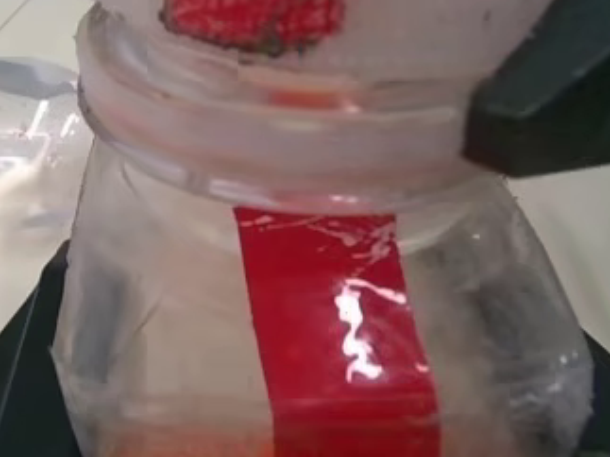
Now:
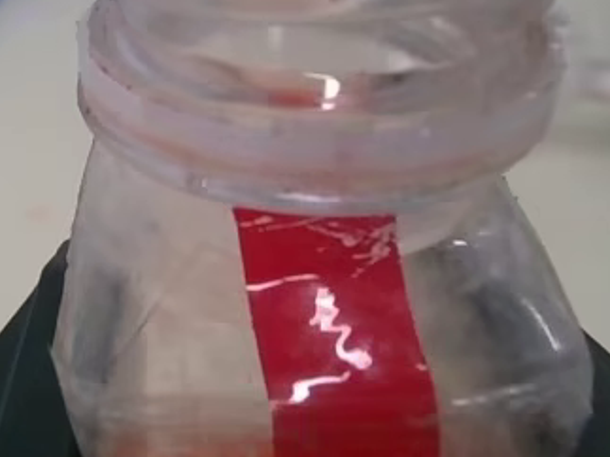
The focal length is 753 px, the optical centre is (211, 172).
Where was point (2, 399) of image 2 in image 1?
on the gripper
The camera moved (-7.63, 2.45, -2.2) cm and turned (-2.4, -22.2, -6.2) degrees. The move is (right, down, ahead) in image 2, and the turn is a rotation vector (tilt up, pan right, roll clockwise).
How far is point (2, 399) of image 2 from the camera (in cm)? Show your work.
In image 1: it moves with the camera, so can't triangulate
Depth ~ 6.6 cm
